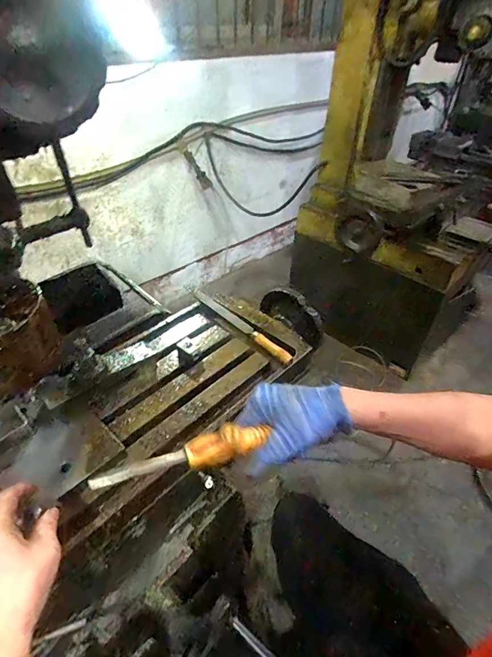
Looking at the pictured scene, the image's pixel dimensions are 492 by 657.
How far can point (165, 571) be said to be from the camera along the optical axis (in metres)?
0.54

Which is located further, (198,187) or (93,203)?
(198,187)

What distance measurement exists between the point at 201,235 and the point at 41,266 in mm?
911

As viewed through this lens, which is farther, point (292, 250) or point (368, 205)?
point (292, 250)

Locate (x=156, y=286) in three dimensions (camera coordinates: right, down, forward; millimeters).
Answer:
(-495, -236, 2090)

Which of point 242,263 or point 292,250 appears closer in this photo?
point 292,250

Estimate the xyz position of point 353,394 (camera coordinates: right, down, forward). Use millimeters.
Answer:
(109, 67, 381)

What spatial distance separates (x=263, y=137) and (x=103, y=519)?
2148 mm

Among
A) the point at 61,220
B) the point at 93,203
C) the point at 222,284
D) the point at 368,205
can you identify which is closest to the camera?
the point at 61,220

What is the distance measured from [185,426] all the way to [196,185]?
1649 mm

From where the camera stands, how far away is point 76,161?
4.834 ft

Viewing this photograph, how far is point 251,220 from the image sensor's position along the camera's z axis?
90.28 inches

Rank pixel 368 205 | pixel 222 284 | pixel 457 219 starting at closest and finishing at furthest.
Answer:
pixel 368 205 → pixel 457 219 → pixel 222 284

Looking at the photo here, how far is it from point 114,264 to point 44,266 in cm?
33.7

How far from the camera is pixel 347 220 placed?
4.063ft

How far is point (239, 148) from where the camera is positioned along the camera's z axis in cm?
200.3

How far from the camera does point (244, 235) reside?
2333 millimetres

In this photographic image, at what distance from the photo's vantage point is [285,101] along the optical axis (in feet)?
6.55

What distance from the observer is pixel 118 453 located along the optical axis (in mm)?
465

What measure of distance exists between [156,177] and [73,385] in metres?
1.42

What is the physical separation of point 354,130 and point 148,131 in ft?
3.09

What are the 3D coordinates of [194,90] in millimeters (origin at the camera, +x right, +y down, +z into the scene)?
(-231, -1064, 1684)

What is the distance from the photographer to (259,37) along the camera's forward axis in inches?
79.64
